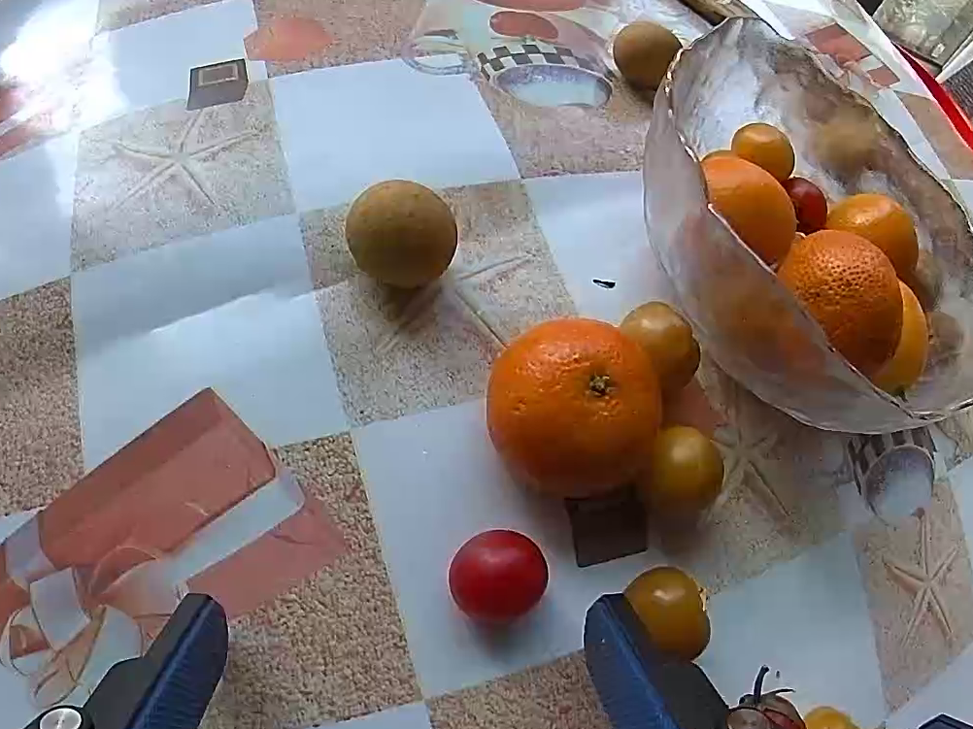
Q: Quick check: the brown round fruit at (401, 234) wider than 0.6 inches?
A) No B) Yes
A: B) Yes
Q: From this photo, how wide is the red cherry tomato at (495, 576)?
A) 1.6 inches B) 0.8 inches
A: B) 0.8 inches
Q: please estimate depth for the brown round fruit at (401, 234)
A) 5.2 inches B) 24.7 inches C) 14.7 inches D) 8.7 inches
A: A) 5.2 inches
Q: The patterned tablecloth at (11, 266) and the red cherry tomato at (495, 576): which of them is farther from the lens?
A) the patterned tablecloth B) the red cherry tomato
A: A) the patterned tablecloth
